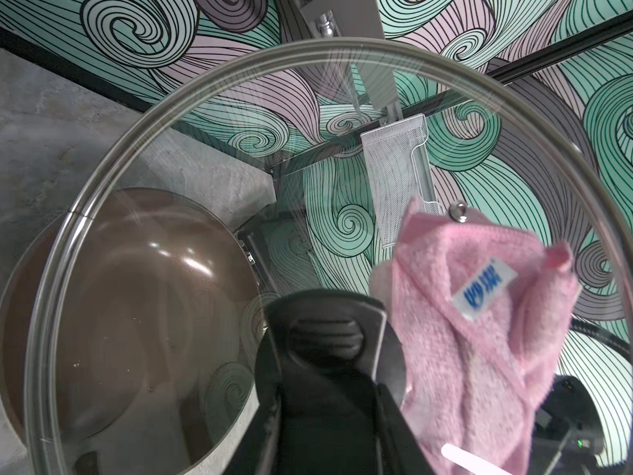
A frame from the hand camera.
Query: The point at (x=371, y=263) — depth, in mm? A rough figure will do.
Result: Approximately 714 mm.
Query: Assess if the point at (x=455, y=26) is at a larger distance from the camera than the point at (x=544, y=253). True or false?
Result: True.
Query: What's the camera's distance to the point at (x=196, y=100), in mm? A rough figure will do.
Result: Looks like 158 mm.
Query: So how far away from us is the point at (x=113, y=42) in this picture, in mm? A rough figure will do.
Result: It's 381 mm away.
